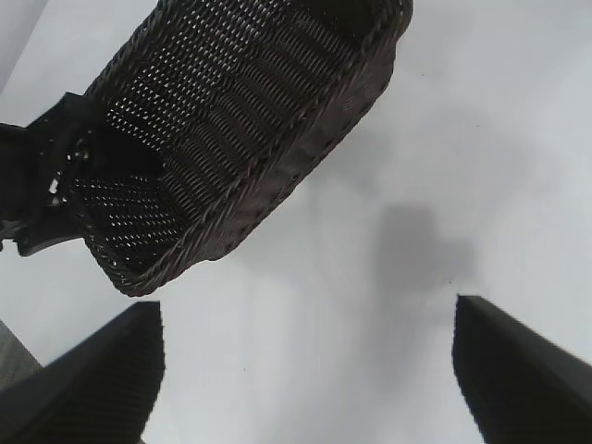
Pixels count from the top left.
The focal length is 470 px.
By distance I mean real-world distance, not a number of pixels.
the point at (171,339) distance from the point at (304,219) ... 156 millimeters
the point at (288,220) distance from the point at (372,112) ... 112 millimeters
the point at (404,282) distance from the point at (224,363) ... 157 millimeters
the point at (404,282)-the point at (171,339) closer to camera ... the point at (404,282)
